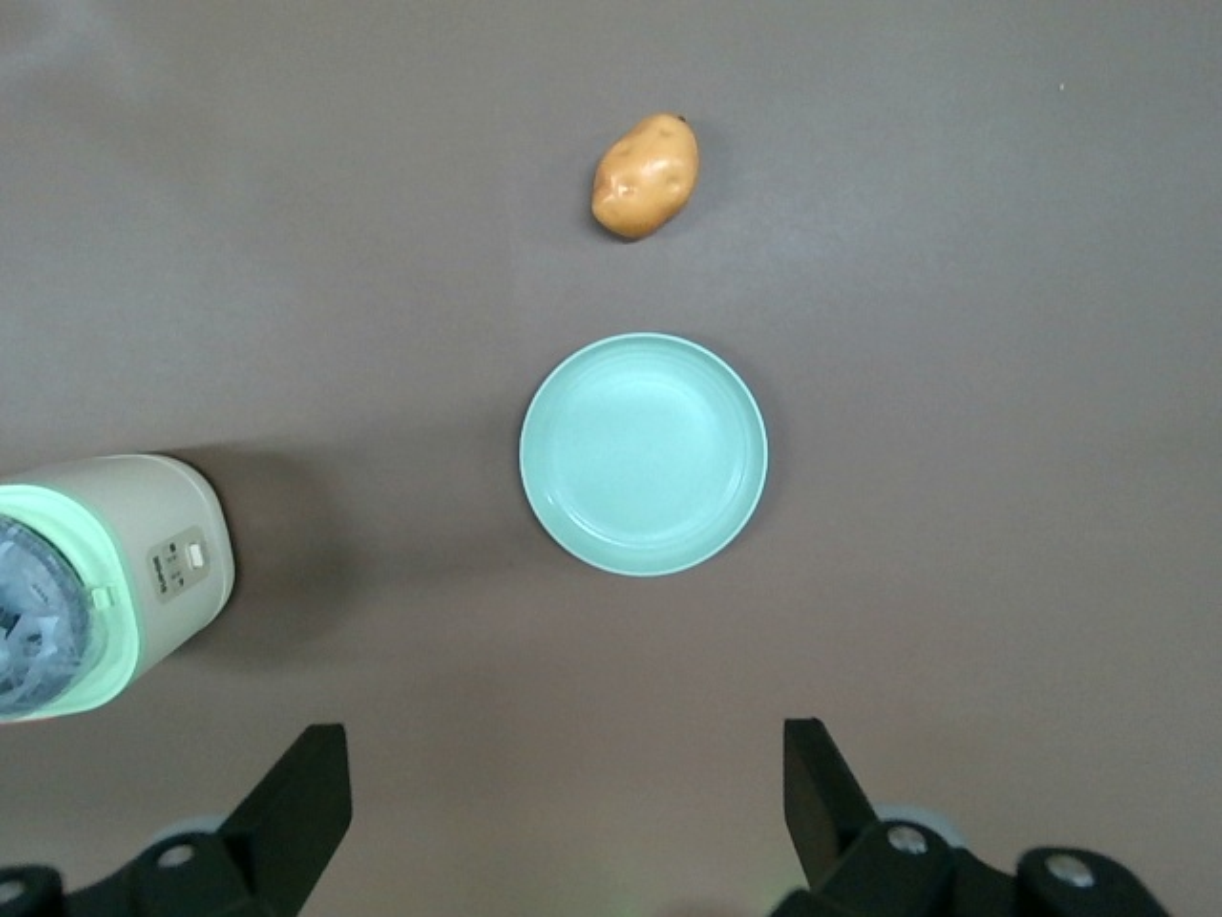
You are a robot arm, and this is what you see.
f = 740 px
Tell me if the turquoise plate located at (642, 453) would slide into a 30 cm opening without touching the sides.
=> yep
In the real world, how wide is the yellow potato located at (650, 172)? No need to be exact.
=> approx. 7 cm
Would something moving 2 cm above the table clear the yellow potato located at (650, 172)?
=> nope
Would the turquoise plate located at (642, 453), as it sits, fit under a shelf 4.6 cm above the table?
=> yep
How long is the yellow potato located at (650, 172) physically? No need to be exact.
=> approx. 9 cm
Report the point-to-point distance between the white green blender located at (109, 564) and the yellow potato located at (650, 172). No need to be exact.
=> approx. 45 cm
